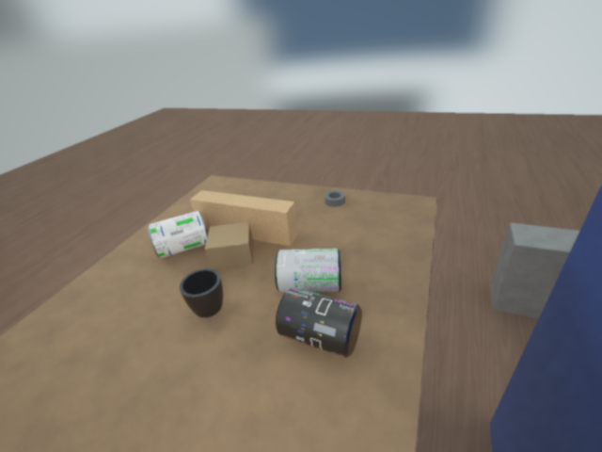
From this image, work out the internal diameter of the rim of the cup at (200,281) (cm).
6 cm
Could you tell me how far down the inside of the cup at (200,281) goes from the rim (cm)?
6 cm
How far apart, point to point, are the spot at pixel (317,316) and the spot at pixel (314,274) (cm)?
10 cm
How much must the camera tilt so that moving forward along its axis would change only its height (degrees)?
56 degrees
